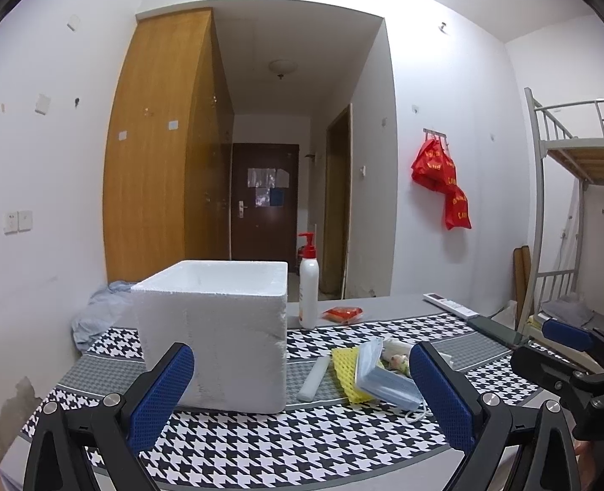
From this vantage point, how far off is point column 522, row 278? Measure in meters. 1.72
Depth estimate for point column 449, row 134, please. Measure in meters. 1.50
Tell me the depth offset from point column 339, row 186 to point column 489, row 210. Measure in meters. -1.31
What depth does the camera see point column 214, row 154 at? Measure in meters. 2.27
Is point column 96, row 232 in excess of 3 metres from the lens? no
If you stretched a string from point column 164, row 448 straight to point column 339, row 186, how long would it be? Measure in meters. 2.97
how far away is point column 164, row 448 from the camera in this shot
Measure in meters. 0.19
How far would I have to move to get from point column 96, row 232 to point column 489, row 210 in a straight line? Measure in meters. 2.75
